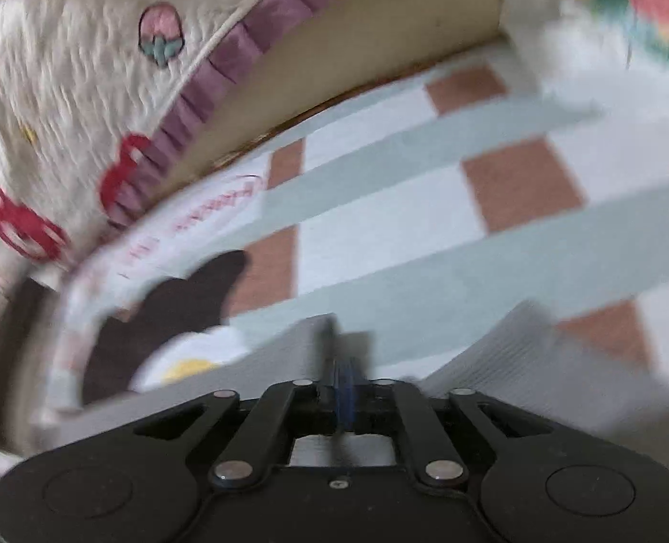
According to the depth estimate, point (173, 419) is 7.6 cm from the camera.
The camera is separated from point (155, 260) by 41.1 cm.
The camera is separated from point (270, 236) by 30.7 cm.
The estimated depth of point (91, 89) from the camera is 32.7 cm.
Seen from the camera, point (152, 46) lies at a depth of 30.0 cm.
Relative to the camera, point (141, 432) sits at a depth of 6.7 cm.
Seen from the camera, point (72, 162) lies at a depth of 41.4 cm.
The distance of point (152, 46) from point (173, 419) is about 39.7 cm.
